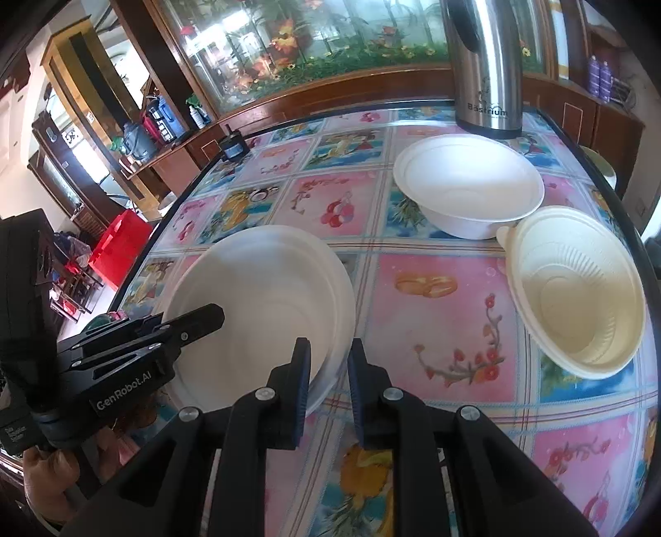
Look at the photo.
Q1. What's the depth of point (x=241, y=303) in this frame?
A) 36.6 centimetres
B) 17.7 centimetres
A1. B

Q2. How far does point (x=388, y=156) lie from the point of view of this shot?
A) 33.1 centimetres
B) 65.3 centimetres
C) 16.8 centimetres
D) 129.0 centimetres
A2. A

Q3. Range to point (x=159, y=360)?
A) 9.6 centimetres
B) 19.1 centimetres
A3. A

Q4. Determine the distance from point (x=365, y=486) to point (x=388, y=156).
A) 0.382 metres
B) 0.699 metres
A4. A

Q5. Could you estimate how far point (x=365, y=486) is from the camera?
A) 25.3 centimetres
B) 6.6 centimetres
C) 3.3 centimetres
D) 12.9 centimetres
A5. D

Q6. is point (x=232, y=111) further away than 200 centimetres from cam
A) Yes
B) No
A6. B

